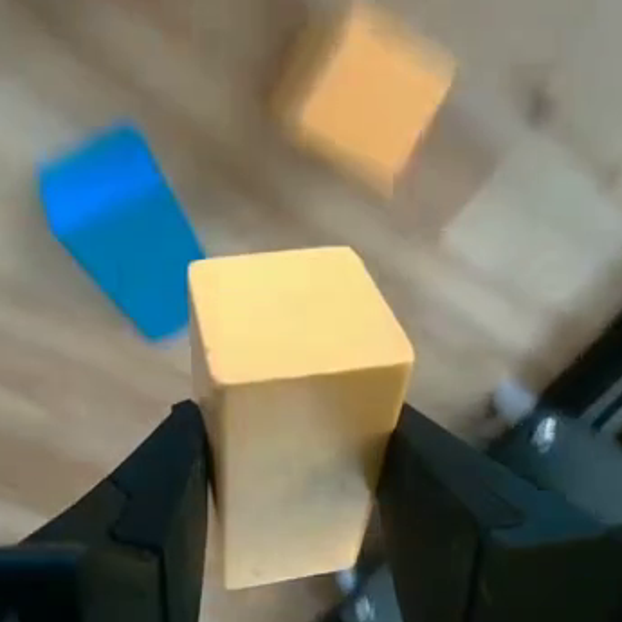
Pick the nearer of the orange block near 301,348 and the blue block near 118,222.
orange block
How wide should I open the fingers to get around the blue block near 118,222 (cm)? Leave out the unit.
3.1
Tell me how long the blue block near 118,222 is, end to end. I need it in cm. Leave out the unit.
6.3
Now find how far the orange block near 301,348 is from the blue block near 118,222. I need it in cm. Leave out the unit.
8.3
